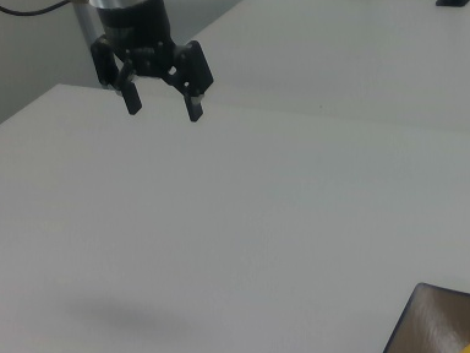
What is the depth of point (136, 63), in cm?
89.6
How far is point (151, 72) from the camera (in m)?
0.897
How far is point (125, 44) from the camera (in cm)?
84.8
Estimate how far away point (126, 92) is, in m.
0.940
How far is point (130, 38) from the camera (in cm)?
84.2
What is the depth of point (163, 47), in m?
0.866
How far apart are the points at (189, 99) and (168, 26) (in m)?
0.092
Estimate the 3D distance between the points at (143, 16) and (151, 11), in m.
0.010
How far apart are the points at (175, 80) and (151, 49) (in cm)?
4.6
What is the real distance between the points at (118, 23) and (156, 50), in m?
0.058
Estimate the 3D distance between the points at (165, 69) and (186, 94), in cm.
3.9
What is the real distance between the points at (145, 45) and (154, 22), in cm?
2.9
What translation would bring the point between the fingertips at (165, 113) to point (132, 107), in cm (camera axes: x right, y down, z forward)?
-4.4, -0.8, 0.7
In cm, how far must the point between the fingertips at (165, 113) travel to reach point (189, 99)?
5.9
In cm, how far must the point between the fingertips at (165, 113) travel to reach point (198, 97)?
6.2
